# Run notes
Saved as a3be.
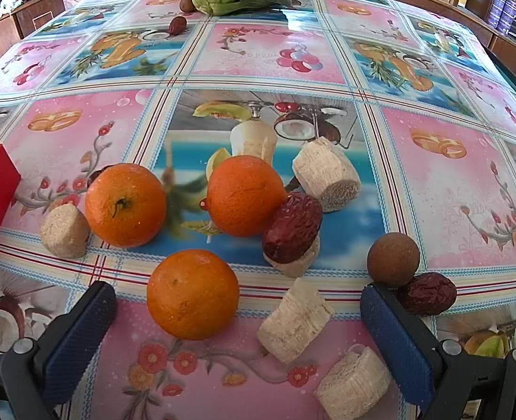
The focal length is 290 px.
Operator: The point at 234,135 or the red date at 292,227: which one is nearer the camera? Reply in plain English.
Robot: Checking the point at 234,135 against the red date at 292,227, the one with less depth is the red date at 292,227.
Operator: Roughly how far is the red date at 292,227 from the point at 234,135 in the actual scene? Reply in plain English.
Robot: Straight-line distance, the red date at 292,227 to the point at 234,135: 8.5 cm.
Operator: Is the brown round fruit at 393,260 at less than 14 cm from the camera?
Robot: Yes.
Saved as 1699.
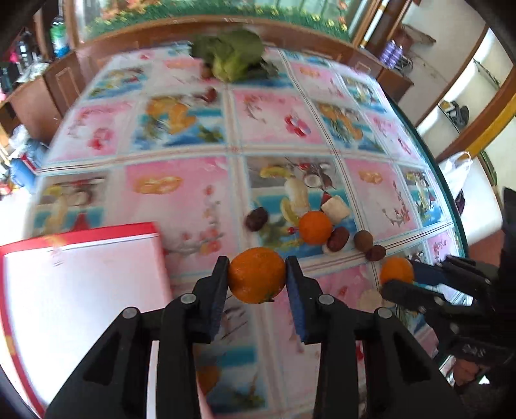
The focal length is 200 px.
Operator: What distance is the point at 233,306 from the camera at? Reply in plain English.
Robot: The range from the camera to the point at 233,306 is 16.2 cm.
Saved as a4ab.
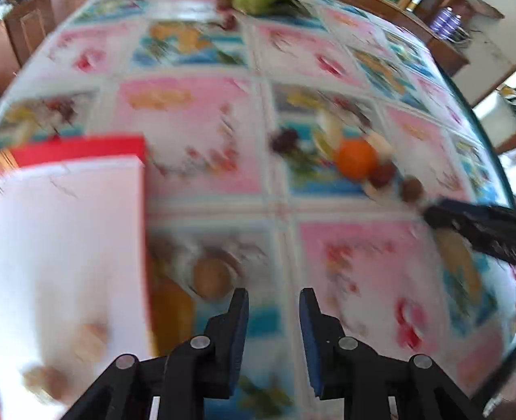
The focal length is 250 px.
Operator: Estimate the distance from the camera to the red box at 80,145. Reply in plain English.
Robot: From the viewpoint of this photo, the red box at 80,145 is 13.0 cm away.
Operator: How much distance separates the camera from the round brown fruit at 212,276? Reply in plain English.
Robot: Looking through the camera, the round brown fruit at 212,276 is about 14.3 cm away.
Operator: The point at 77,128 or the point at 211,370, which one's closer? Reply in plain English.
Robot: Between the point at 211,370 and the point at 77,128, the one more in the foreground is the point at 211,370.
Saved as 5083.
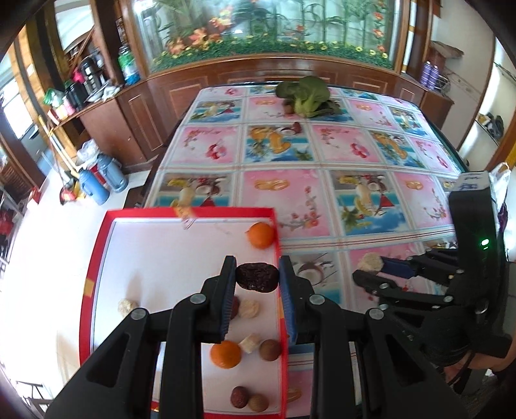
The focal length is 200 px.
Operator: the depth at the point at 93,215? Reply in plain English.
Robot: Relative to the camera, the point at 93,215 sits at a depth of 123.7 cm.
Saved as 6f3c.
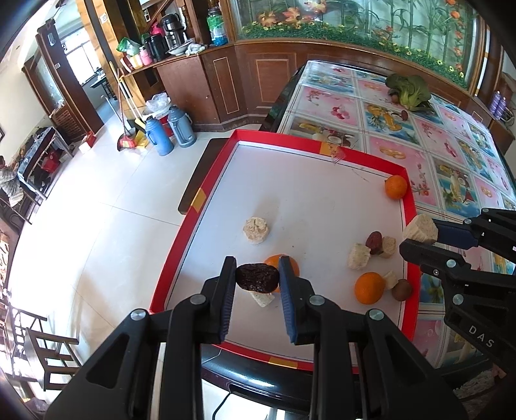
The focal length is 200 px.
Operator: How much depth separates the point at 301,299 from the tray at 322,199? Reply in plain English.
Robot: Behind the point at 301,299, at a greater camera distance, sits the tray at 322,199, by 15.5 cm.
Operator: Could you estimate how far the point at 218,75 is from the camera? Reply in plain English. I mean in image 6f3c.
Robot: The estimated depth of the point at 218,75 from the camera is 113.8 cm.
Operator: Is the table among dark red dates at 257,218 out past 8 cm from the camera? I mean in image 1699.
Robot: Yes.
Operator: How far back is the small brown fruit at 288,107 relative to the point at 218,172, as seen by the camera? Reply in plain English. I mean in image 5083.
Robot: The distance from the camera to the small brown fruit at 288,107 exceeds that to the point at 218,172 by 9.0 cm.
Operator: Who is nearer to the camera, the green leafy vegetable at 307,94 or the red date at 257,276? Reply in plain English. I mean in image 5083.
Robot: Between the red date at 257,276 and the green leafy vegetable at 307,94, the nearer to the camera turns out to be the red date.
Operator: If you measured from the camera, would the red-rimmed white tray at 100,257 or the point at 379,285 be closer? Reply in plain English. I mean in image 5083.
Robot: Looking at the red-rimmed white tray at 100,257 and the point at 379,285, what sits nearer the lens is the point at 379,285.
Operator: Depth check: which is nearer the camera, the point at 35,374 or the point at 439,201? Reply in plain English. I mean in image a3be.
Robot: For the point at 35,374 versus the point at 439,201, closer to the camera is the point at 35,374.
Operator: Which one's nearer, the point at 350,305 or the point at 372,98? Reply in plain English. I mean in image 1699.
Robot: Weighing the point at 350,305 against the point at 372,98 for camera distance, the nearer is the point at 350,305.
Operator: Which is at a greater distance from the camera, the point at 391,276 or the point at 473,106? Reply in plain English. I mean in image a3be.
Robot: Between the point at 391,276 and the point at 473,106, the object deeper in the scene is the point at 473,106.
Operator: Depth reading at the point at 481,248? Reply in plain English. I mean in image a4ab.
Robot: The estimated depth of the point at 481,248 from the camera is 12.5 cm.
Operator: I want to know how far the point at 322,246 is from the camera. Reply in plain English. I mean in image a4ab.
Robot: The point at 322,246 appears at a camera distance of 16.7 cm.
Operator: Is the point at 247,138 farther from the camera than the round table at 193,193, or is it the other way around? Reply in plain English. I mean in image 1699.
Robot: In terms of distance to the camera, between the point at 247,138 and the round table at 193,193 the larger belongs to the point at 247,138.
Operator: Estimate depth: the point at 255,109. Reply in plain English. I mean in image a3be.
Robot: The depth of the point at 255,109 is 18.0 cm.
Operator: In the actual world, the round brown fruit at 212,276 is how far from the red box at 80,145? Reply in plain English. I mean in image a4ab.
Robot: The round brown fruit at 212,276 and the red box at 80,145 are 12.4 cm apart.
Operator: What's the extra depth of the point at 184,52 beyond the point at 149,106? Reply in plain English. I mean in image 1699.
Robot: The distance from the camera to the point at 184,52 minus the distance to the point at 149,106 comes out to 8.5 cm.
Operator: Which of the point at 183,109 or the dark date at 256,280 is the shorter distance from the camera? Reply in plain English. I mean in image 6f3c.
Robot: In the depth comparison of the point at 183,109 and the dark date at 256,280, the closer one is the dark date at 256,280.
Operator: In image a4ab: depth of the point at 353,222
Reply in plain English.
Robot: The distance between the camera and the point at 353,222 comes out to 18.2 cm.
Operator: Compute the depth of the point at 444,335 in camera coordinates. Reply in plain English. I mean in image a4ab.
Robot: The point at 444,335 lies at roughly 15.8 cm from the camera.
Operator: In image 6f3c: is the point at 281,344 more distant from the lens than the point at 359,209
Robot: No.
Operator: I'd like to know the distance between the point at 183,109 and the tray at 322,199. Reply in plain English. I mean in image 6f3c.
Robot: In the real scene, the point at 183,109 and the tray at 322,199 are separated by 161.1 cm, point to point.
